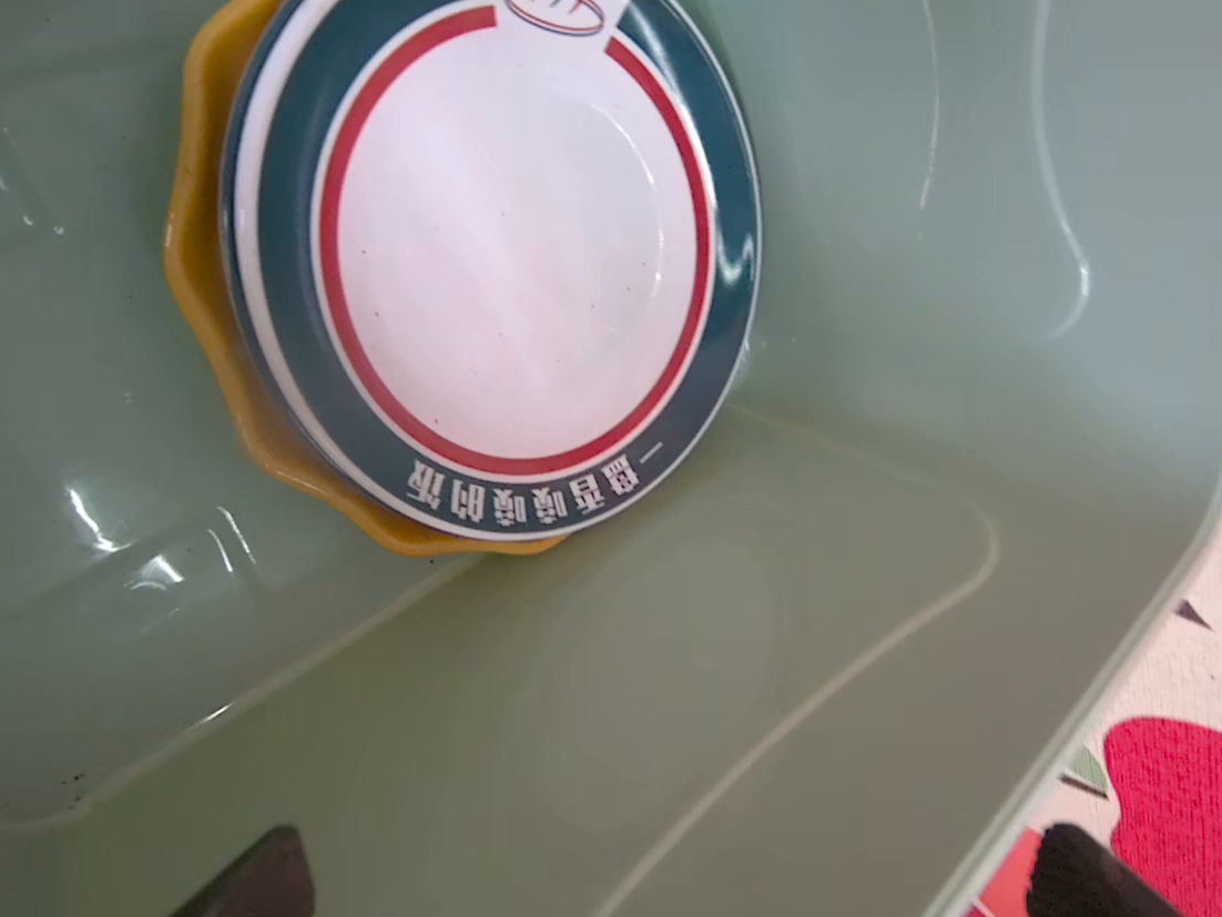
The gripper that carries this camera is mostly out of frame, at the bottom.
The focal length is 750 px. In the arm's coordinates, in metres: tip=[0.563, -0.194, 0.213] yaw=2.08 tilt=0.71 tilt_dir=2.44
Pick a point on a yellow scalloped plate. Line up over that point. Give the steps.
Yellow scalloped plate: pixel (204, 164)
Where the gripper would land: (290, 490)
Gap right in the image ≈ -0.015 m
Gap up in the image ≈ 0.090 m
Image right, in the arm's axes = (cos(yaw), sin(yaw)) = (cos(2.08), sin(2.08)) = (-0.487, 0.873)
Image up, in the arm's axes = (-sin(yaw), cos(yaw)) = (-0.873, -0.487)
Move = gap right * image right + gap up * image up = -0.015 * (-0.487, 0.873) + 0.090 * (-0.873, -0.487) = (-0.071, -0.057) m
Target = tip + move = (0.563, -0.194) + (-0.071, -0.057) = (0.492, -0.251) m
Length of the move = sqrt((-0.071)^2 + (-0.057)^2) = 0.091 m
Lined up before moving (within 0.02 m)? 0.091 >= 0.02, so no
